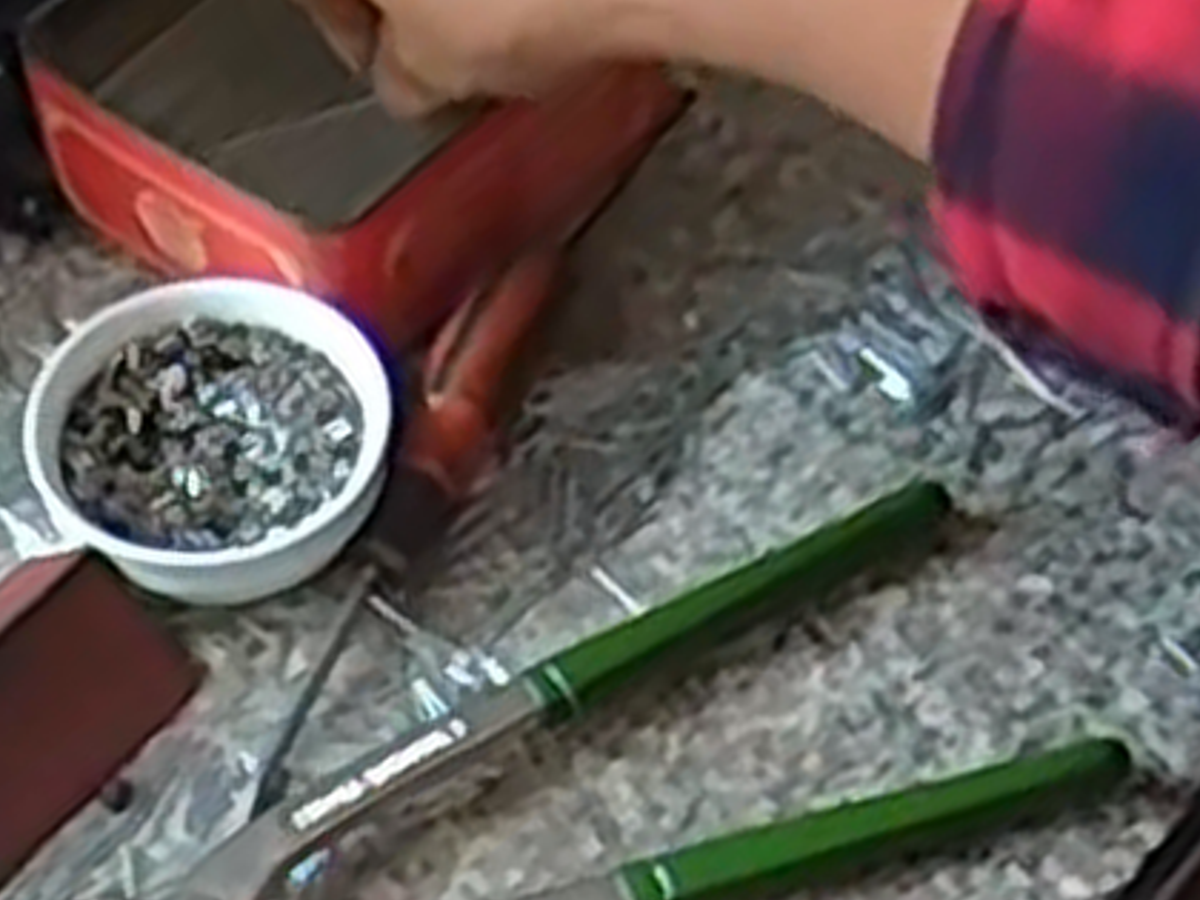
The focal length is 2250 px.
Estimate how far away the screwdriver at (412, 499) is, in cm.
45.5
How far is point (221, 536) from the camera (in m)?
0.448
